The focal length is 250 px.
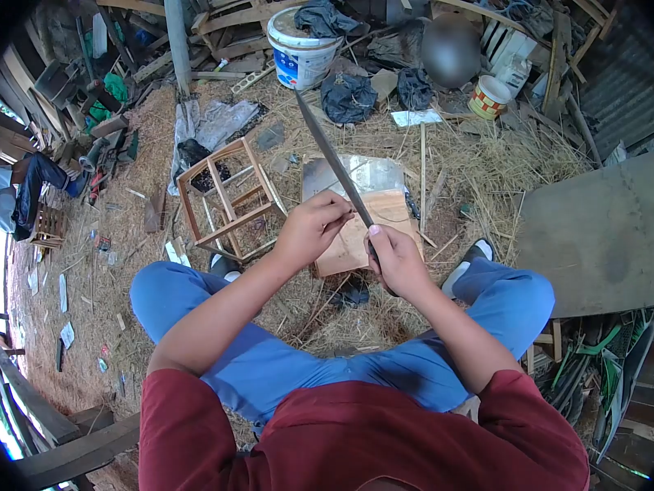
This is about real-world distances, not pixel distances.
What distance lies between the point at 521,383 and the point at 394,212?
21.30 inches

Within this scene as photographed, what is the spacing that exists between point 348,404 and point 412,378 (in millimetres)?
177

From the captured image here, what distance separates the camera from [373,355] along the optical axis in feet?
1.622

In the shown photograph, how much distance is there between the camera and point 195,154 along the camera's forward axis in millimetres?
865

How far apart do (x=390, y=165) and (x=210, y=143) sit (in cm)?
73.5

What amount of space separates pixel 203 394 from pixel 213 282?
0.310 metres

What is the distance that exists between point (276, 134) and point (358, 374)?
91.7 centimetres

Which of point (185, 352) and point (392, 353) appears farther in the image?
point (392, 353)

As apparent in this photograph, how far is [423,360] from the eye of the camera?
42.5cm

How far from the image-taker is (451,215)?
925 millimetres

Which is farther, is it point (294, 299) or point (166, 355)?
point (294, 299)

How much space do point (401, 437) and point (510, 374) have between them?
0.217 meters

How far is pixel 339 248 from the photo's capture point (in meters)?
0.645

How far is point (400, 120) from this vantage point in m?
0.940

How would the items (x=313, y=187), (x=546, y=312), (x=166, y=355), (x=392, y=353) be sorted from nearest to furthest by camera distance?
1. (x=166, y=355)
2. (x=546, y=312)
3. (x=392, y=353)
4. (x=313, y=187)

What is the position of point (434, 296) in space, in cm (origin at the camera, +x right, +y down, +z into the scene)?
(15.2, 7.3, 32.8)

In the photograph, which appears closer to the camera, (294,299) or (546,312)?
(546,312)

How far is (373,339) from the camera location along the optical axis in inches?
32.38

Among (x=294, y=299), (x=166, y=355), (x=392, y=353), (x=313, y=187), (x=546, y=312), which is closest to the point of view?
(x=166, y=355)

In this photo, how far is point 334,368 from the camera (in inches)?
18.38

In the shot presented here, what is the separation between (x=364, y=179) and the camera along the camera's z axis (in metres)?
0.717

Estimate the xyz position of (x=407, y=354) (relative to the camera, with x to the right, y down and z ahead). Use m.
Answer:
(0.162, 0.222, 0.457)

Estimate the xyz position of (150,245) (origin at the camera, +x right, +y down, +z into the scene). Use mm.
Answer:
(-768, -2, 893)
